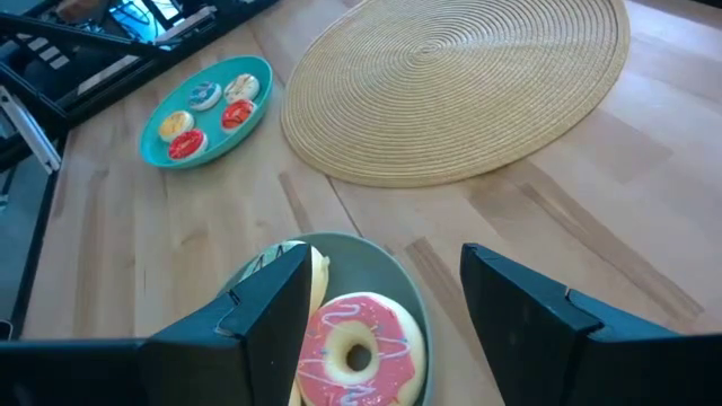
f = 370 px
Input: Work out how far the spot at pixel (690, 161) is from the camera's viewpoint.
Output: Close to 24.4 centimeters.
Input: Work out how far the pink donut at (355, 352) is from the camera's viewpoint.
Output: Close to 23.6 centimeters.
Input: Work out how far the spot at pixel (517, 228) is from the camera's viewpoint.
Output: Close to 26.1 centimeters.
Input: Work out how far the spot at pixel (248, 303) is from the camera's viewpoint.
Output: Close to 6.9 centimeters.
